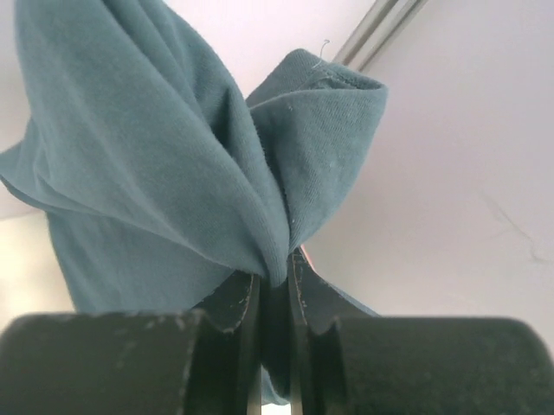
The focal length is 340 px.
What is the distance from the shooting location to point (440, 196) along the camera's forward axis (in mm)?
372

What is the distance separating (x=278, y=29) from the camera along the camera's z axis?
325mm

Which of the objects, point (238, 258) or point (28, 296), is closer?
point (238, 258)

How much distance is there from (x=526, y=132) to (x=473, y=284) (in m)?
0.17

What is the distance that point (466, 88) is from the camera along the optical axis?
0.32 metres

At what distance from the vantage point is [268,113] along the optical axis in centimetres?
13.9

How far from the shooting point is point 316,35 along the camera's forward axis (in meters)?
0.36

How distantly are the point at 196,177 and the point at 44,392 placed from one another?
0.09 metres

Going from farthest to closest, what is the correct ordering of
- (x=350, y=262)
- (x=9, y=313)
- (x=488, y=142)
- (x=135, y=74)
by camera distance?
(x=350, y=262) → (x=9, y=313) → (x=488, y=142) → (x=135, y=74)

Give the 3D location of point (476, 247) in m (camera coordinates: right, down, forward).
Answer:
(0.211, 0.041, 0.354)

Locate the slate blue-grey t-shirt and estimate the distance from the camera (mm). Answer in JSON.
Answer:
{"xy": [156, 156], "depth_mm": 115}

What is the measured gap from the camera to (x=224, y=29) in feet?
0.97

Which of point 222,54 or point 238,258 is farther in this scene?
point 222,54

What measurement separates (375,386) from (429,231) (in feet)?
1.31

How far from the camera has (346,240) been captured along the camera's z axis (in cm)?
50.2

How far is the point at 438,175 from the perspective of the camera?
1.205ft

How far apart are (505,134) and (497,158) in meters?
0.02

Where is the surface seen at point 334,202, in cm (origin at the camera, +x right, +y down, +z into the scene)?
(2.3, -0.3, 13.7)
